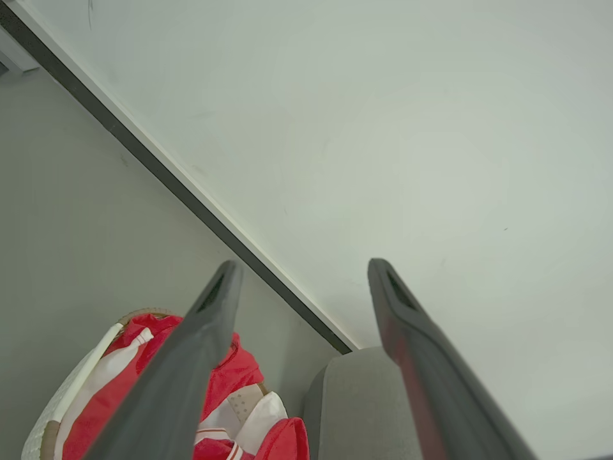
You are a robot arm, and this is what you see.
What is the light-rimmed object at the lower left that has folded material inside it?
A basket

what depth is the basket near (x=48, y=427) at
Tell me briefly.
I'd estimate 26 centimetres.

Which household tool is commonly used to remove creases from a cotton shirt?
An iron

If you stretched a string from pixel (x=58, y=108) straight to the basket near (x=48, y=427), how long would it be? Tell me briefly.
Somewhere around 61 centimetres.

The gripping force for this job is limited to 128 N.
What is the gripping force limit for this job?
The gripping force is limited to 128 N.

Which sits closer to the camera, pixel (x=138, y=233) or pixel (x=579, y=402), in this frame? Tell me briefly.
Going with pixel (x=138, y=233).

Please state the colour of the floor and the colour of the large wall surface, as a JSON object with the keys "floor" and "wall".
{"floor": "grey", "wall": "white"}

Would you say the spot near (x=106, y=396) is behind the seat near (x=355, y=402), depth-wise, from the camera's view? Write 1 for yes and 0 for no.
0

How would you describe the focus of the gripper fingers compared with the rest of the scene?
Blurred and out of focus

